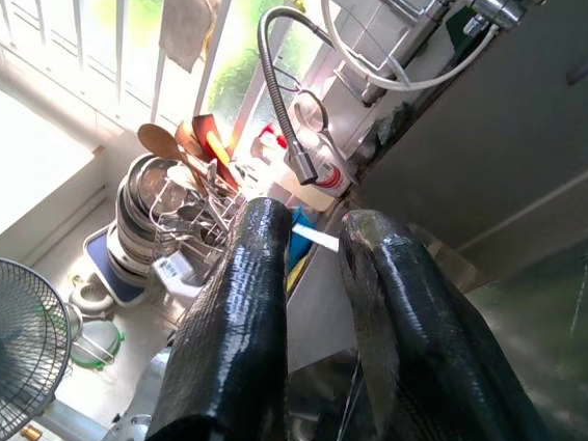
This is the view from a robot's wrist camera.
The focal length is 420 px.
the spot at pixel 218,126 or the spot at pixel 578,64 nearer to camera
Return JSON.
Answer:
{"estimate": "spot at pixel 578,64"}
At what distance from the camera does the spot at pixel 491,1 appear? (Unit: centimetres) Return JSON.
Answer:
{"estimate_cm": 32.9}
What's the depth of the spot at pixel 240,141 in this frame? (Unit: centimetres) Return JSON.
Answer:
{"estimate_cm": 93.0}
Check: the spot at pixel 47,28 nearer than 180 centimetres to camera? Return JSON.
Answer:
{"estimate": true}
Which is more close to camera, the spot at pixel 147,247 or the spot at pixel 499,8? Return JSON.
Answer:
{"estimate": "spot at pixel 499,8"}
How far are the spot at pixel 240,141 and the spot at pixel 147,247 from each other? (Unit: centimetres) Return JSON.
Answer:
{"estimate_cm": 39.4}
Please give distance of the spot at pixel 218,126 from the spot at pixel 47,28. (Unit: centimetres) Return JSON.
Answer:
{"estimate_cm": 63.1}
